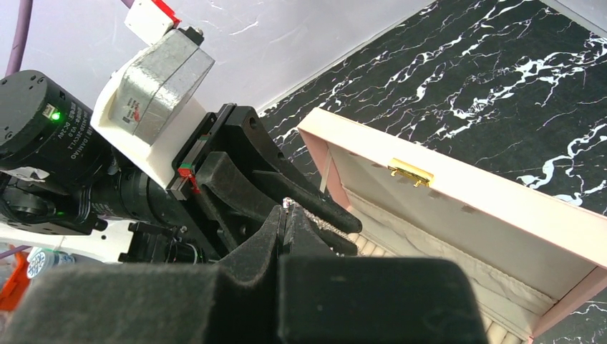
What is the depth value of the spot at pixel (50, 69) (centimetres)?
54.9 centimetres
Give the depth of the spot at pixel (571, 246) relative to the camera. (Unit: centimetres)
16.0 centimetres
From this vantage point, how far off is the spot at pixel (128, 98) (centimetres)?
12.9 centimetres
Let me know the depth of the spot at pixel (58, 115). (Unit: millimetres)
164 millimetres
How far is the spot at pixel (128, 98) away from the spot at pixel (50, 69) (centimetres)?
58.8 centimetres
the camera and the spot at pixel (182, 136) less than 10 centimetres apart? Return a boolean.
false
